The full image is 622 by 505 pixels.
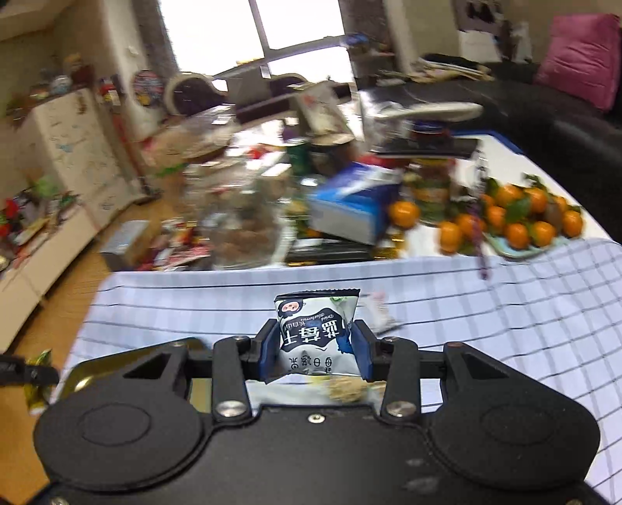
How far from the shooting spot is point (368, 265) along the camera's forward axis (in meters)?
0.374

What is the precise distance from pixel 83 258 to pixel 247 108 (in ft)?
5.748

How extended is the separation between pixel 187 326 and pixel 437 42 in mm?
2022

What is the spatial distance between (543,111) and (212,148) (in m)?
1.137

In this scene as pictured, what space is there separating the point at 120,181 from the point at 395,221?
8.650ft

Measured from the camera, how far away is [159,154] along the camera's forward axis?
1.947ft

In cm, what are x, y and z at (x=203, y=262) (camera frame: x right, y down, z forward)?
(-20.2, 1.3, 48.0)

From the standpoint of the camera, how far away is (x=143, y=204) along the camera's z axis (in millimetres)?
2145

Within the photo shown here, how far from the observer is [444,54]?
1.415 m

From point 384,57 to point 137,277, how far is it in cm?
219.0

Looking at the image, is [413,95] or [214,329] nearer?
[214,329]

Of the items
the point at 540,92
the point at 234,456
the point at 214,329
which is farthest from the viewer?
the point at 540,92

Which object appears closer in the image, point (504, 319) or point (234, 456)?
point (234, 456)

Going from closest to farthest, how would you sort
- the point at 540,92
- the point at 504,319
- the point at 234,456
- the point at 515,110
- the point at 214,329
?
the point at 234,456
the point at 504,319
the point at 214,329
the point at 515,110
the point at 540,92

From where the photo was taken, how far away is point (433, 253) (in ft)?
1.335

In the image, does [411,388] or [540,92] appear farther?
[540,92]

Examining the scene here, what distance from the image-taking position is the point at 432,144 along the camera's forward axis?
16.38 inches

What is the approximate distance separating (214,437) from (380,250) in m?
0.401

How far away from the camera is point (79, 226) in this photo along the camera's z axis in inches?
61.83

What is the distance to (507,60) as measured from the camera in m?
1.349

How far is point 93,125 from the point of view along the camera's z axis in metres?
1.767

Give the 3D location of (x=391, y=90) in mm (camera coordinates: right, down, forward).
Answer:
(408, -928, 1410)

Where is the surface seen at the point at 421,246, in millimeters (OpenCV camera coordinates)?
(150, -13, 406)
